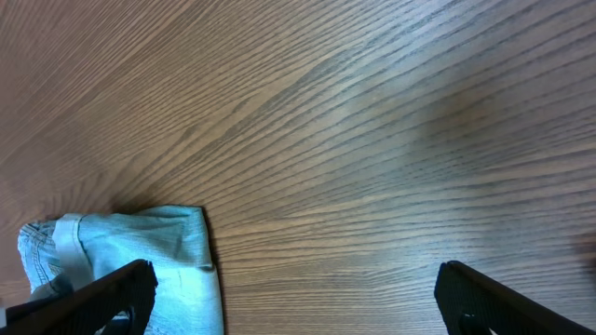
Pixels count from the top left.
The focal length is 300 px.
Prompt: How much left-right adjustment before the fingers are lined up with the denim in metres?
Response: left: 0.255 m

Prompt: The denim: still ahead of the fingertips after they advance 0.12 m in the direction they face? True or false?
Response: true

